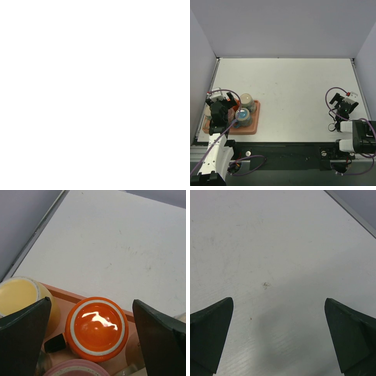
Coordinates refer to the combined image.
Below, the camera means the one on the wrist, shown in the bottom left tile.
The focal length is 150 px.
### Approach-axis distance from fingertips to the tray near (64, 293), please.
8.3 centimetres.

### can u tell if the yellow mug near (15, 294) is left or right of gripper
Left.

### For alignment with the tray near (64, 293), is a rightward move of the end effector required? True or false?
False.

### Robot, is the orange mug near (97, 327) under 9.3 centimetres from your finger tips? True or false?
True.

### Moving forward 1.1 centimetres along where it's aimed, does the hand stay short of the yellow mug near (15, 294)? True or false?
True.

